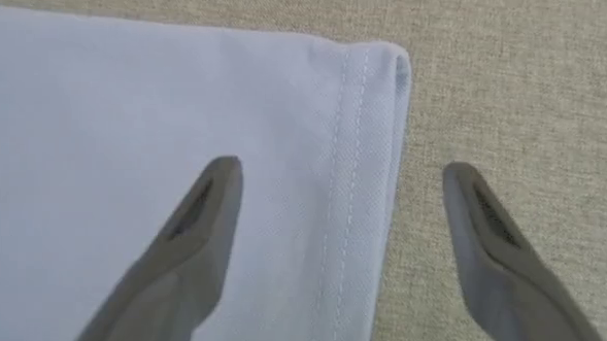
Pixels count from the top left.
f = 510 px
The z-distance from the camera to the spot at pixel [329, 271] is 151 millimeters.
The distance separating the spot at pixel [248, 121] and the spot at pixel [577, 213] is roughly 103 millimeters.
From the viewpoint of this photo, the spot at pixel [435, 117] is 160 millimeters away.
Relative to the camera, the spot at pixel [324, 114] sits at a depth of 157 millimeters.
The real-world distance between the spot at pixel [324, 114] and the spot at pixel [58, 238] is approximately 89 millimeters.
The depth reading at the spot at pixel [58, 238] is 159 millimeters.
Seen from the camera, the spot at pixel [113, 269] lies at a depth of 154 millimeters.
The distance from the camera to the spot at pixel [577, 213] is 149 millimeters.
